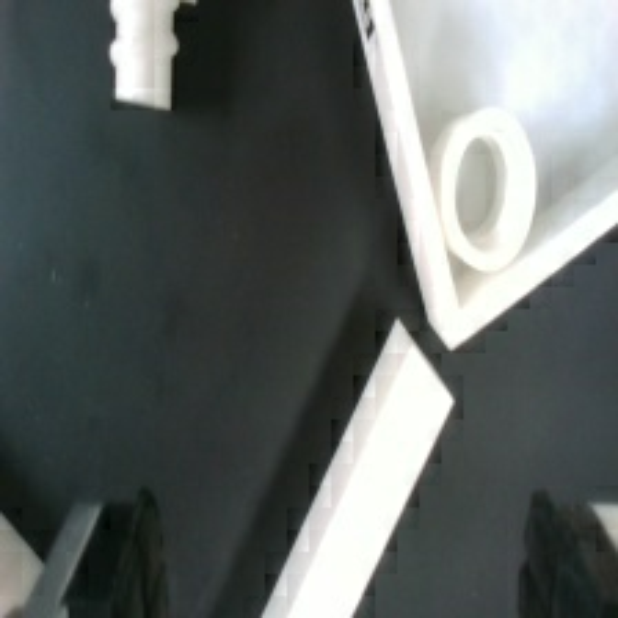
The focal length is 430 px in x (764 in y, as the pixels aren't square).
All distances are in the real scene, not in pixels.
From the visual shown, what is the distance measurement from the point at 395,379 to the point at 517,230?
5.4cm

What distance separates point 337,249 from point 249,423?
5.9 cm

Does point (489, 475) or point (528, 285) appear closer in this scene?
point (528, 285)

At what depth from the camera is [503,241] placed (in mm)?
162

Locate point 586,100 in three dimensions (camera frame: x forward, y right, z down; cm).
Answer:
(18.0, 11.2, -4.7)

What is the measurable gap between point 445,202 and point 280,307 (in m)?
0.073

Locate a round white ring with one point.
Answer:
[492, 188]

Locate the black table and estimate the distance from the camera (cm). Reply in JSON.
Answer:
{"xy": [194, 332], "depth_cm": 19.1}

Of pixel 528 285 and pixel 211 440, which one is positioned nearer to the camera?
pixel 528 285

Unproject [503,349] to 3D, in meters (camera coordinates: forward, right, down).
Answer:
(0.193, 0.084, 0.011)

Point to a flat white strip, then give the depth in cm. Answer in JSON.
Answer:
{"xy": [387, 456], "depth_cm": 16.8}

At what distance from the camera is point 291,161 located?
7.24 inches

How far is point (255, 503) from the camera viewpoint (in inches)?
7.81

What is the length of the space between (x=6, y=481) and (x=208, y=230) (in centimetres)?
11.2

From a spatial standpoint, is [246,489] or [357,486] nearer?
[357,486]

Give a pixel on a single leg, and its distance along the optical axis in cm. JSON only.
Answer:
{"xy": [144, 51], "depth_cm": 16.1}

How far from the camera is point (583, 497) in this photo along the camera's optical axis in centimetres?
20.0

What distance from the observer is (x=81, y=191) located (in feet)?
0.604

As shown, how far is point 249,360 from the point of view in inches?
7.56

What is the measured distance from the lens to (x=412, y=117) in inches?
6.08

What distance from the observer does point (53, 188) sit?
0.184 m
